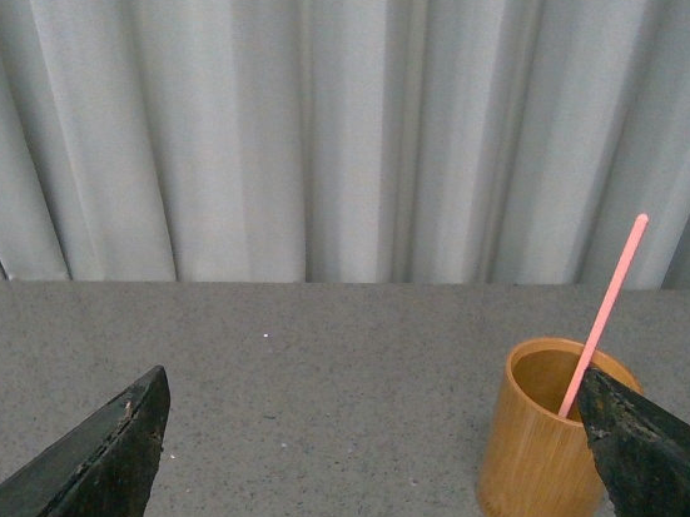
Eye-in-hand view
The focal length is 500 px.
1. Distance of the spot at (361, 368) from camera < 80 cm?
Yes.
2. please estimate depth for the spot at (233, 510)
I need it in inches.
14.5 in.
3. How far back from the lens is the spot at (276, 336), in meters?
0.551 m.
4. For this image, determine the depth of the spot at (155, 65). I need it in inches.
21.1 in.
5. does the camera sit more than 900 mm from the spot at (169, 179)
No.
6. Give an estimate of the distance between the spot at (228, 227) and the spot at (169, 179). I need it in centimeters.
9.2 cm.
